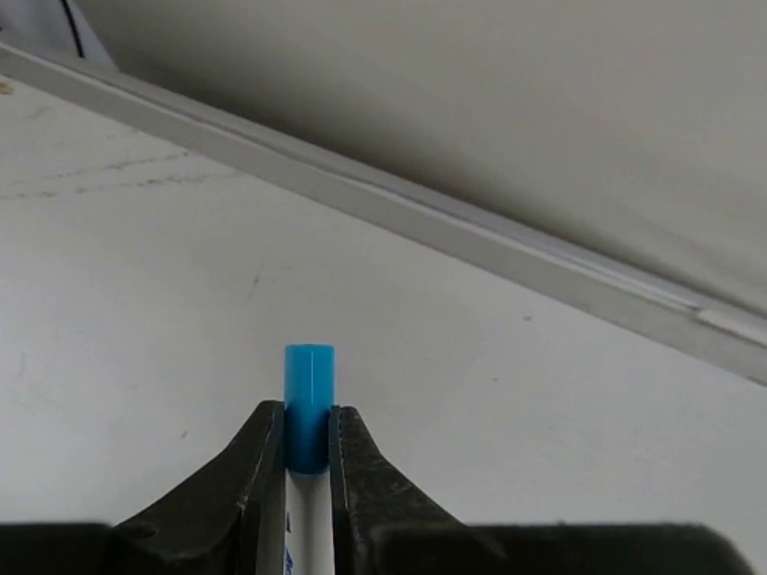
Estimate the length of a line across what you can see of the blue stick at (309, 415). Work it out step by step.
Real span ≈ 3.1 cm
Edges: (309, 344), (309, 473)
Span in the image = 473 − 344 = 129 px
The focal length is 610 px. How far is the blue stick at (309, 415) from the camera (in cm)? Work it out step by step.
Distance = focal length × real span / span in the image = 610 × 3.1 / 129 = 14.7 cm
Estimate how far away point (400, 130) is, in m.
0.369
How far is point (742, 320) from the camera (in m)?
0.336
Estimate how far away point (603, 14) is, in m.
0.238
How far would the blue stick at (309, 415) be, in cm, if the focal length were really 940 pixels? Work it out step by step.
Distance = focal length × real span / span in the image = 940 × 3.1 / 129 = 22.6 cm
